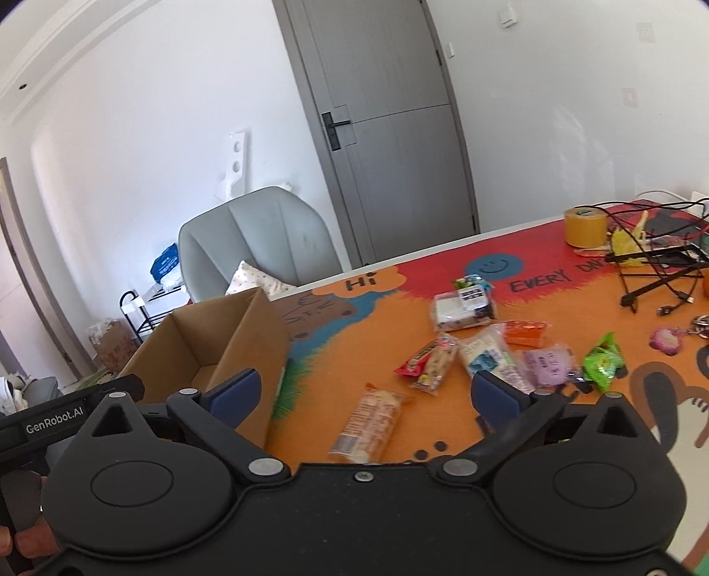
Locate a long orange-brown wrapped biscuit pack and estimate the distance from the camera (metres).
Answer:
(370, 426), 0.258 metres

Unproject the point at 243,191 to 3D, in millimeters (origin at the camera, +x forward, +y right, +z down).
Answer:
(1748, -693, -579)

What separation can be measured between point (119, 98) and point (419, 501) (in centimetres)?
247.8

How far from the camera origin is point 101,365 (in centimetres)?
211.5

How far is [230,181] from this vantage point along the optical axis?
169.6 cm

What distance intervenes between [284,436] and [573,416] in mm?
287

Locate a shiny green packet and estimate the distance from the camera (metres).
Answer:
[603, 361], 0.228 metres

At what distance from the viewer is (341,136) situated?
174.1 centimetres

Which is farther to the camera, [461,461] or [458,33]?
[458,33]

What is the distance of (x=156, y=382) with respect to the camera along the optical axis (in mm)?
333

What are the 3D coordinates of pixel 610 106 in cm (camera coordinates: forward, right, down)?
(60.5, 67.0, -50.8)

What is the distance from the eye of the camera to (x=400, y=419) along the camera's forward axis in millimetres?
286

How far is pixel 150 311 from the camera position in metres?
2.069

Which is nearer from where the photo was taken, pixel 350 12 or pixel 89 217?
pixel 350 12

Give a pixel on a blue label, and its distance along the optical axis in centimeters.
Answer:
(488,357), 28.3 centimeters

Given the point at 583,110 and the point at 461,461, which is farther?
the point at 583,110

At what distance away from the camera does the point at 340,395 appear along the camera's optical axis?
0.336 m

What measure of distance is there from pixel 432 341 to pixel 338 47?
6.053 feet

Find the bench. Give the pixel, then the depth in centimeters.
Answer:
(355,363), 37.5 centimeters

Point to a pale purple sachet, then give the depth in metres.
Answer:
(550, 361), 0.253 metres

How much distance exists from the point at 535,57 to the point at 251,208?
1.112 metres

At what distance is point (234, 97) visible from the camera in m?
1.569

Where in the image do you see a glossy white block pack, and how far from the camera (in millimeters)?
[463, 308], 367 millimeters
